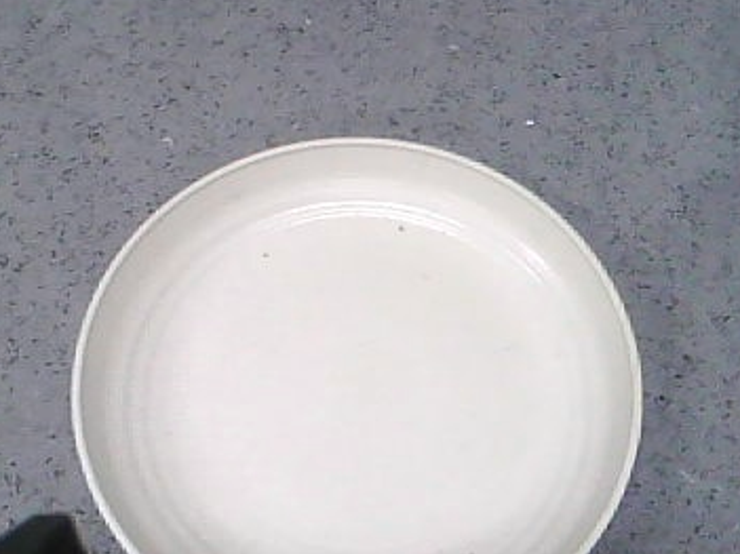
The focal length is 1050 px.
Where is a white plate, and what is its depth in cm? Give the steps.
Pixel: (359, 380)
Opposite edges: (72, 399), (639, 399)
Apparent span = 639 - 72 = 567 px
Actual span ≈ 19.0 cm
Distance = focal length * actual span / apparent span = 1050 * 19.0 / 567 = 35.2 cm
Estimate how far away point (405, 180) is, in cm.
40.8
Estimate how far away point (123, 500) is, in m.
0.34
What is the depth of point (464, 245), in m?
0.41
